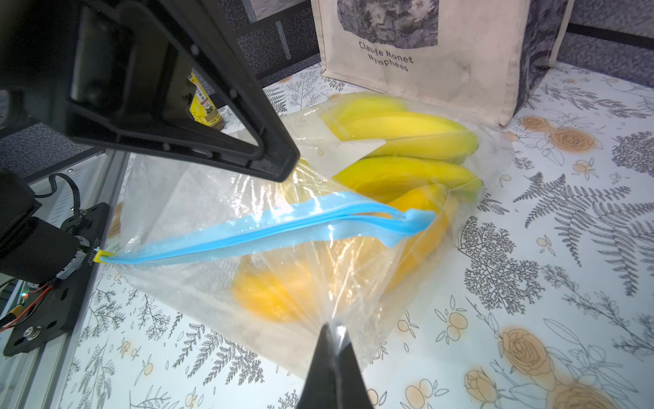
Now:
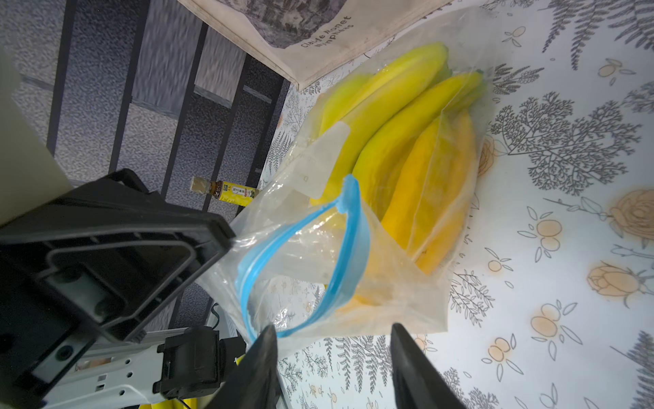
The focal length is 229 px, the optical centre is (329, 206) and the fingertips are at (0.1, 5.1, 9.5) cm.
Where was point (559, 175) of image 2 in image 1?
[483, 287]
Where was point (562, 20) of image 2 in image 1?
[532, 192]
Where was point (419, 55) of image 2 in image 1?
[459, 131]
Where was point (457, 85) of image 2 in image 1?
[466, 178]
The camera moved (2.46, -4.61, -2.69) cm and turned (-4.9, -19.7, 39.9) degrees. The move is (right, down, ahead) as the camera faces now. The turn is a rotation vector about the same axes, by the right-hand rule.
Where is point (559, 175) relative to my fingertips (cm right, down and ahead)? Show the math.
In image 1: (483, 287)
Lens distortion: small
Without the rotation = (483, 287) rotated by (4.9, 19.7, -39.9) degrees = (652, 97)
Disparity in x = 652 - 559 = 93 px
Pixels from centre = 652 - 329 = 323 px
Depth = (focal length * move right - pixels from centre * move ahead) / disparity = (229 * 2.46 - 323 * (-2.69)) / 93 = (563.34 - (-868.87)) / 93 = 1432.21 / 93 = 15.4 cm
Right of the camera ≈ 15.5 cm
Down from the camera ≈ -1.9 cm
From the fingertips = (right, down, depth) - fingertips = (15.5, -1.9, 15.4) - (0.1, 5.1, 9.5) = (15.4, -7.0, 5.9) cm
Between the fingers? no
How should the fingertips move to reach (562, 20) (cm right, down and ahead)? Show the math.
In image 1: (532, 192)
Lens distortion: small, but non-square pixels can throw off triangulation
Depth by eye ≈ 17.5 cm
Right of the camera ≈ 17.8 cm
Down from the camera ≈ -13.3 cm
From the fingertips = (right, down, depth) - fingertips = (17.8, -13.3, 17.5) - (0.1, 5.1, 9.5) = (17.7, -18.4, 8.0) cm
Between the fingers? no
